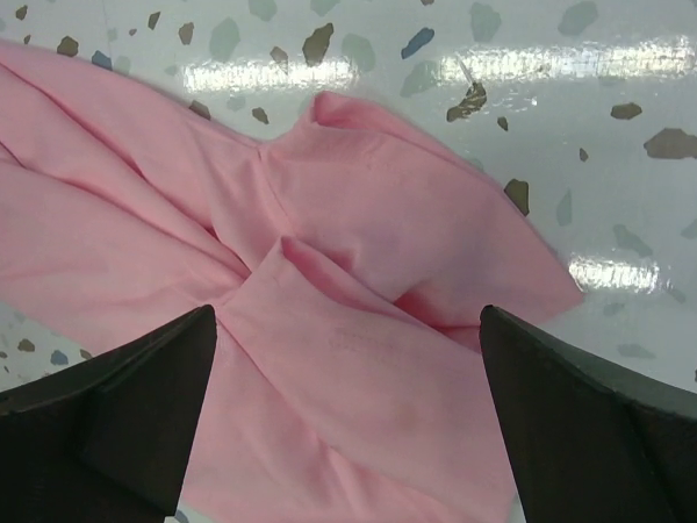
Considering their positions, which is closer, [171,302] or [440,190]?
[440,190]

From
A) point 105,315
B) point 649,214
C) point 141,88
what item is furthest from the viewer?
point 105,315

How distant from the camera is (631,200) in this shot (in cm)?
18.3

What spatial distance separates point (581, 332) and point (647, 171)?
0.073 meters

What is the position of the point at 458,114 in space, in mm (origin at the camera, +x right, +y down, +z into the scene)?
(47, -63, 196)

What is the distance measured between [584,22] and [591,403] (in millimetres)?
155

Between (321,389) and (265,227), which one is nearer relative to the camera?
(321,389)

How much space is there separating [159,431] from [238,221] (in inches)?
5.56

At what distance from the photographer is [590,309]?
19.9cm

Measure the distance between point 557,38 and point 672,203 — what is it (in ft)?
0.260

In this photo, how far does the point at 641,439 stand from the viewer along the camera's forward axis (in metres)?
0.067

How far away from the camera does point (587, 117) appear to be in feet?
0.591

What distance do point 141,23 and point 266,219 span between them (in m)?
0.121

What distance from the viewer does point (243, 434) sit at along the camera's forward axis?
22.9 cm

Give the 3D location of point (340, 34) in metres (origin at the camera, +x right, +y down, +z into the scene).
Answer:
(-0.003, -0.101, 0.203)

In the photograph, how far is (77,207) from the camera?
25.8 centimetres

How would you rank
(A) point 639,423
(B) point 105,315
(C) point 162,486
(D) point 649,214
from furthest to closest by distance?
(B) point 105,315
(D) point 649,214
(C) point 162,486
(A) point 639,423

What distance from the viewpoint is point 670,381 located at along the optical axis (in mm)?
196

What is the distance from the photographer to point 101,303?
28.5cm

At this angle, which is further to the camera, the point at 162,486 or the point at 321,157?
the point at 321,157

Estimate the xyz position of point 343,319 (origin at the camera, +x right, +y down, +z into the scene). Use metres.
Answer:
(-0.002, 0.025, 0.197)

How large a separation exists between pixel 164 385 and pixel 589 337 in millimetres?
179

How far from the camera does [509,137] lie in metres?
0.192
